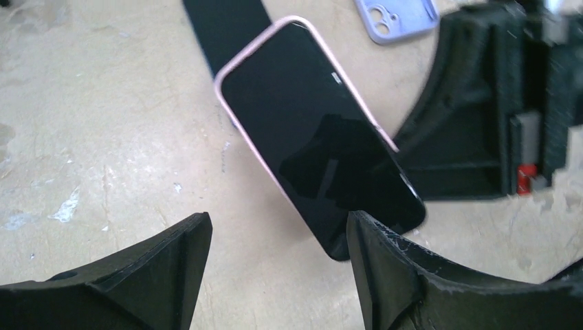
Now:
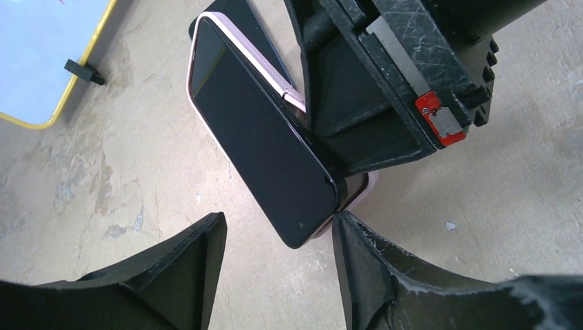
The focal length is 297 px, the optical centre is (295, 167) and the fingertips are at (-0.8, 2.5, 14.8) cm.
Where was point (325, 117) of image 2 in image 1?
[416, 157]
